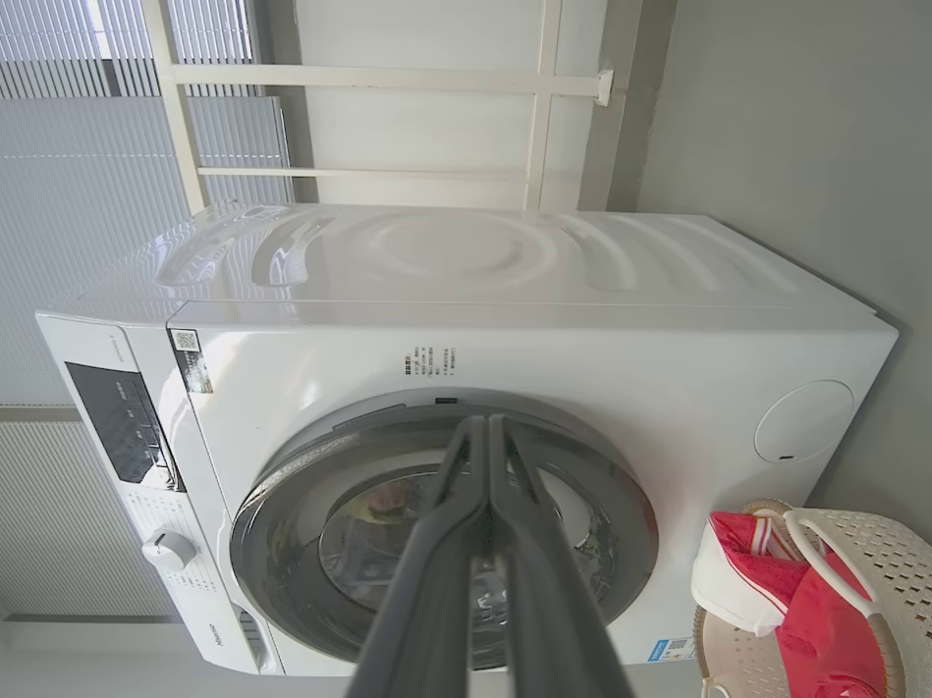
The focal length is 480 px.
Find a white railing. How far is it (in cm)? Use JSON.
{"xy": [545, 84], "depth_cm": 99.3}
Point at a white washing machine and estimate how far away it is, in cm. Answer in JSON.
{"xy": [283, 349], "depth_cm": 40.9}
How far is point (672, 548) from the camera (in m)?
0.571
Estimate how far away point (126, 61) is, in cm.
93.4
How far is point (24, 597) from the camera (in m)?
1.607
